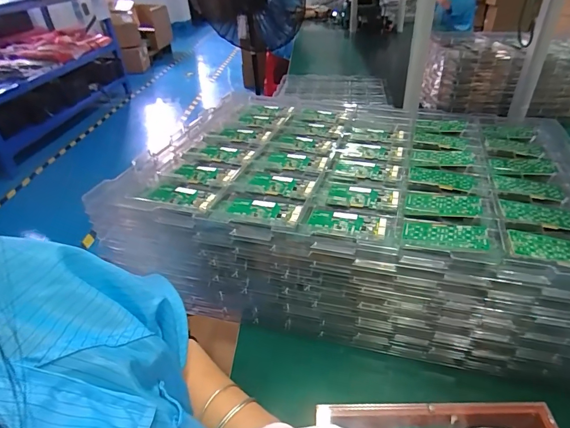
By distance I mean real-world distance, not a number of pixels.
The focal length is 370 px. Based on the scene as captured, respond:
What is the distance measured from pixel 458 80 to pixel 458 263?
38.43 inches

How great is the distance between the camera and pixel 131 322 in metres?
0.25

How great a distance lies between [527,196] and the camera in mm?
458

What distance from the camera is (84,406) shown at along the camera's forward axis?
192mm

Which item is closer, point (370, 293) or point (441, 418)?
point (441, 418)

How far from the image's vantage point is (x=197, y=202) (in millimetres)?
494

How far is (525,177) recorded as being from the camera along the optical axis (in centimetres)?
49.9

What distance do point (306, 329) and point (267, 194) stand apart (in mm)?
199

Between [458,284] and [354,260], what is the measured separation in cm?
11.6

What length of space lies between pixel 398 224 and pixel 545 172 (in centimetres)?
25.2

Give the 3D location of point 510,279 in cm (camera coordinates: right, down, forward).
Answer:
(23.5, 6.9, 35.5)

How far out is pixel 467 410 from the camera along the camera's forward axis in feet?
1.10

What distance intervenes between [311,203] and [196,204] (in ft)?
0.49

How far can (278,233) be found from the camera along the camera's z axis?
43.9 centimetres

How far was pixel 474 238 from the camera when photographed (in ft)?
1.28

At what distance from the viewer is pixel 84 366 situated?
0.20 metres

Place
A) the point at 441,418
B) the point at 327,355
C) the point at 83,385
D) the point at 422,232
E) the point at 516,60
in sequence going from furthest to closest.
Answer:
the point at 516,60 → the point at 327,355 → the point at 422,232 → the point at 441,418 → the point at 83,385

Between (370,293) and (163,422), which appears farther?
(370,293)

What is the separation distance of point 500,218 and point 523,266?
8.2 centimetres

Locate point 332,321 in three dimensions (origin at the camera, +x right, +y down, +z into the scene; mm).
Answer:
(65, 147, 485)

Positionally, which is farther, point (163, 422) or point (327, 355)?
point (327, 355)

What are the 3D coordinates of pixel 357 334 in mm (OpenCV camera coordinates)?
(101, 166, 486)

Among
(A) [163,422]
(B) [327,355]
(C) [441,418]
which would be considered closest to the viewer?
(A) [163,422]
